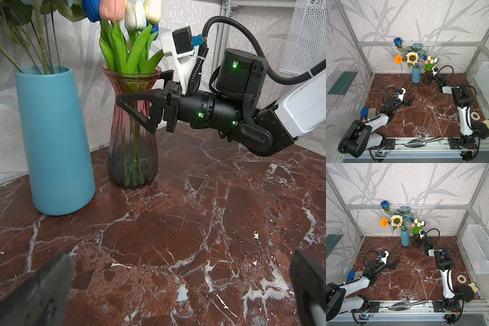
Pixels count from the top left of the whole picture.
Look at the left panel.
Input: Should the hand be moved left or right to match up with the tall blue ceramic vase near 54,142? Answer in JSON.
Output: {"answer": "left"}
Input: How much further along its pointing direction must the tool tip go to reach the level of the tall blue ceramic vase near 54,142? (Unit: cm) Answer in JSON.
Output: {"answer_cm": 22.0}
